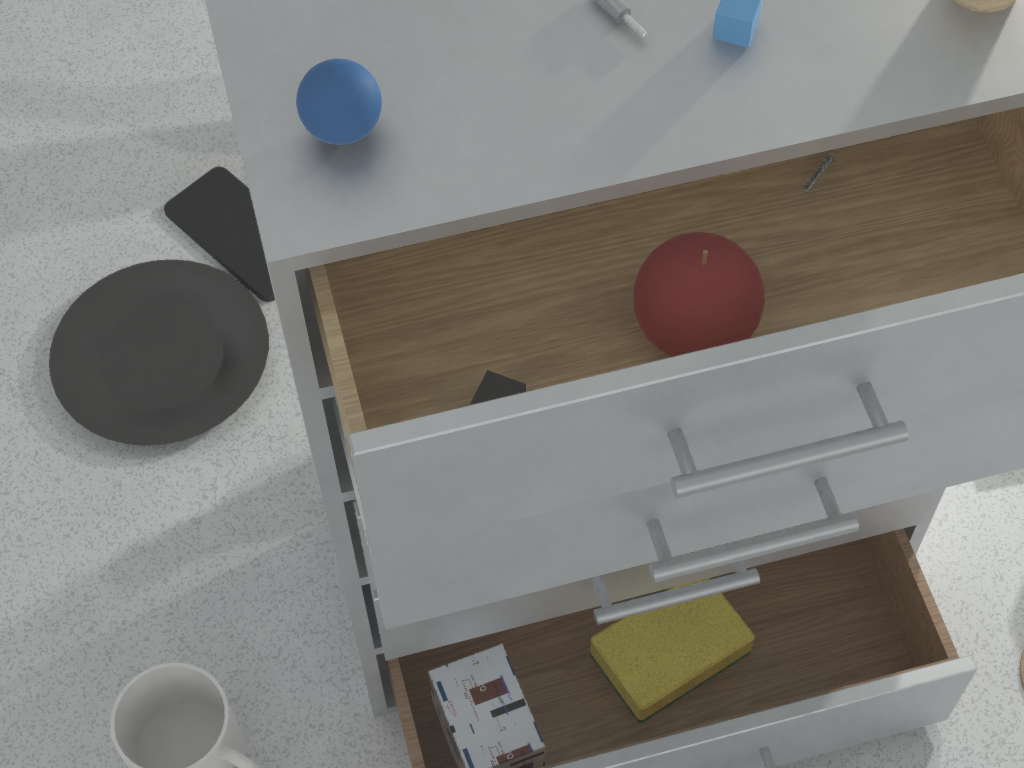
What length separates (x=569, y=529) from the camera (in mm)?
957

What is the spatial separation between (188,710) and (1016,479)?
732 millimetres

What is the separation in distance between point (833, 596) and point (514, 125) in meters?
0.679

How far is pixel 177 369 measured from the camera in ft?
5.104

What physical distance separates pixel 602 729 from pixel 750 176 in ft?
1.757

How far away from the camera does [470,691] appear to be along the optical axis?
4.280 feet

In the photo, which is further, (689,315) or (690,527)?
(690,527)

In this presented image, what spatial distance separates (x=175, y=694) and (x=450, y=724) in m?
0.238

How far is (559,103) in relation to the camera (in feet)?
2.906

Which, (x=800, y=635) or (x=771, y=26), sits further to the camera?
(x=800, y=635)

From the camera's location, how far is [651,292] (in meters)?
0.909

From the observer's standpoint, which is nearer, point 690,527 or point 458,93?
point 458,93

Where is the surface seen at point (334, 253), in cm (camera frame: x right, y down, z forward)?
(-8.7, -6.4, 84.5)

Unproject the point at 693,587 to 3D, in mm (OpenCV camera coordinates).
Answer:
(130, 145, 1227)

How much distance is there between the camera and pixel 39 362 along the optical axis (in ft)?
5.138

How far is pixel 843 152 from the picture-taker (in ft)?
3.356

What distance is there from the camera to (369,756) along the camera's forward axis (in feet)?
4.503
